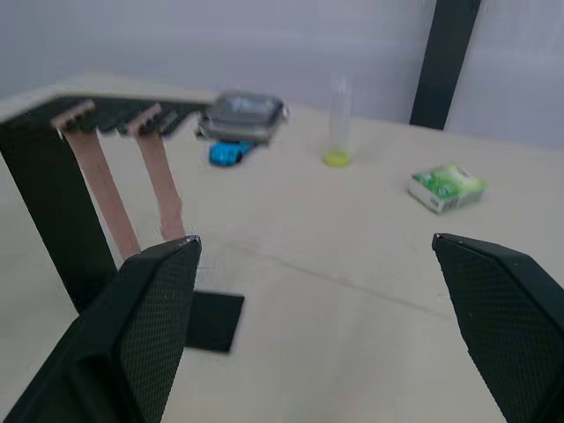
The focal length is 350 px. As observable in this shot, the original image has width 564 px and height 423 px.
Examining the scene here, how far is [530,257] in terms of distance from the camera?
0.075 metres

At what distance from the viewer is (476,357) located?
0.083 m

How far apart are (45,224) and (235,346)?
0.514 feet

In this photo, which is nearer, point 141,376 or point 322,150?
point 141,376

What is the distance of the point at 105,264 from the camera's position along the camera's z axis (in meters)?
0.267

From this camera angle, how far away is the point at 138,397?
62mm

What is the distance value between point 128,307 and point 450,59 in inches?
30.72

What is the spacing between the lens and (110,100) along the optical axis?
8.16 inches

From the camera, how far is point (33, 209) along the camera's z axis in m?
0.212

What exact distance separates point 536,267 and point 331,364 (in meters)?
0.212

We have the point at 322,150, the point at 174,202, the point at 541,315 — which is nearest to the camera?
the point at 541,315

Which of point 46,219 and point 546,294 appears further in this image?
point 46,219

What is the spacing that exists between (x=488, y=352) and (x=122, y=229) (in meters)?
0.207

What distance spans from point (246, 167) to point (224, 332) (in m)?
0.268

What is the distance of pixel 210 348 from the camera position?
263 millimetres

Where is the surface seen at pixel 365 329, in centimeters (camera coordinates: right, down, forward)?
(6.7, 9.7, 28.2)

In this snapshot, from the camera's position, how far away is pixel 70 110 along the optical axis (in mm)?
193

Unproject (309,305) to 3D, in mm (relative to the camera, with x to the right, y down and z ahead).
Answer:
(24, 83, 300)

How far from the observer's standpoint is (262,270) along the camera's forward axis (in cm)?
33.2

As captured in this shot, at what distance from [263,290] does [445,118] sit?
625 mm

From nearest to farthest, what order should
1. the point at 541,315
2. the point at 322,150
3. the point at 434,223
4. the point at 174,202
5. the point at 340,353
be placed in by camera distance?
the point at 541,315 → the point at 174,202 → the point at 340,353 → the point at 434,223 → the point at 322,150

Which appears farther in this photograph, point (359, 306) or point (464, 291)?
point (359, 306)

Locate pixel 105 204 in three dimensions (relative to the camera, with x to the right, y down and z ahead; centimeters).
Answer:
(-10.5, -0.2, 20.8)
